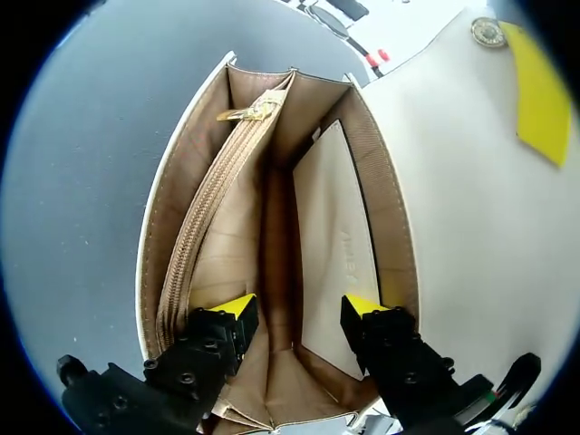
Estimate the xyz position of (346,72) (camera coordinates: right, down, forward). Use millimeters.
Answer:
(106, -350, 327)

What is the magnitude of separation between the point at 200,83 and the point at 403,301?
25.3 centimetres

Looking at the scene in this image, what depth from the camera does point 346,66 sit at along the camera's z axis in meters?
0.332

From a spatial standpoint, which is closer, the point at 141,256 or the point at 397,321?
the point at 141,256

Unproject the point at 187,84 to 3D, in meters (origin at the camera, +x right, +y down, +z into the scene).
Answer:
(-0.117, -0.145, 0.132)

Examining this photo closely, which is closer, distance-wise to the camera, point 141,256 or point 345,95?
point 141,256

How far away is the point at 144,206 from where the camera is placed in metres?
0.119

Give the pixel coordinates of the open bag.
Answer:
(331, 236)

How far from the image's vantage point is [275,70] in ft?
0.671

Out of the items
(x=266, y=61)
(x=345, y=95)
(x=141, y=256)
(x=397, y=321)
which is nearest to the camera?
(x=141, y=256)

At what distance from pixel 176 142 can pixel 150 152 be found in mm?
106

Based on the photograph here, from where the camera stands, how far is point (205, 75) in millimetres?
143

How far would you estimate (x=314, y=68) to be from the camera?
256mm

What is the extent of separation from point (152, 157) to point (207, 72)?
0.116 meters

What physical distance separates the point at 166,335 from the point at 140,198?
0.119 meters

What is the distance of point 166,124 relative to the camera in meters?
0.126

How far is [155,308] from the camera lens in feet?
0.172

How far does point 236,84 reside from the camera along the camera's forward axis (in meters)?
0.086
